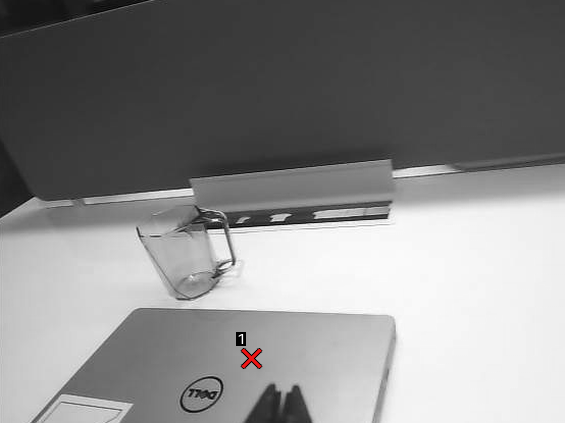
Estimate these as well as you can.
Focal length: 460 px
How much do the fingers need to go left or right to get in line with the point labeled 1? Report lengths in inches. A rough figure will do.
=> 3 inches left
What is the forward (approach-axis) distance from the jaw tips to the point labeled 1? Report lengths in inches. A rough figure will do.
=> About 10 inches
